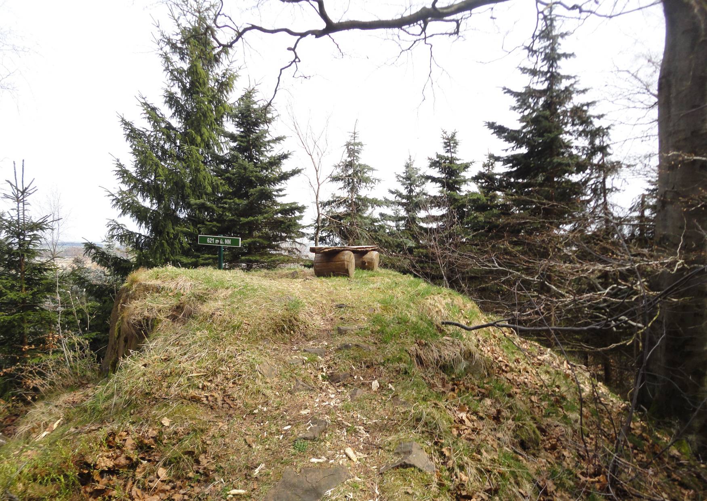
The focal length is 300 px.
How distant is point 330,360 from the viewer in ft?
13.0

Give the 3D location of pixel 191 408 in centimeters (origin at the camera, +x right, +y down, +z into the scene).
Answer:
(-159, 155, 298)

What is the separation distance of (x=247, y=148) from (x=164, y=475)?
12.3 metres

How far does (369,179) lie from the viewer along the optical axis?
1530 centimetres

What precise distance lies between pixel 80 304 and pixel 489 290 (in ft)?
44.8

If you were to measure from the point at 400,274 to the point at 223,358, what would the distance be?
616 cm

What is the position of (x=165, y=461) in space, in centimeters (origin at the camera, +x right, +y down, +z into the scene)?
(-149, 167, 240)

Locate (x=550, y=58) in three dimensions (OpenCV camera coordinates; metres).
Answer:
(6.65, -6.48, 10.22)

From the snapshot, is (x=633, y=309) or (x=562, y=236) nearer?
(x=633, y=309)

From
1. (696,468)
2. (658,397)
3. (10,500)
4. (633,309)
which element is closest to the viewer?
(10,500)

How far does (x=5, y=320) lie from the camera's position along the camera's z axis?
25.2ft

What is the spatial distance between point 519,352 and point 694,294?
2.41 m

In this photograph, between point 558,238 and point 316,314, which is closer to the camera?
point 558,238

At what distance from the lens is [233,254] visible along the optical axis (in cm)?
1181

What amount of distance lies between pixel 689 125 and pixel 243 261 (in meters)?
11.7

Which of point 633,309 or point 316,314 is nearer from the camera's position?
point 633,309

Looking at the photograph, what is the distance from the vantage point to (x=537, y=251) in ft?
21.2

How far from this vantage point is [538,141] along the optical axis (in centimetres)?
1091

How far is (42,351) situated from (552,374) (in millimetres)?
11650

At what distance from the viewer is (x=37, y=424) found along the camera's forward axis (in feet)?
10.5

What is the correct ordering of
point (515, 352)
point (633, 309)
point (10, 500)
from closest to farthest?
point (10, 500)
point (633, 309)
point (515, 352)

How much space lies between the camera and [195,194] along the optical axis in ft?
38.3

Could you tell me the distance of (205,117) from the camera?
12078mm
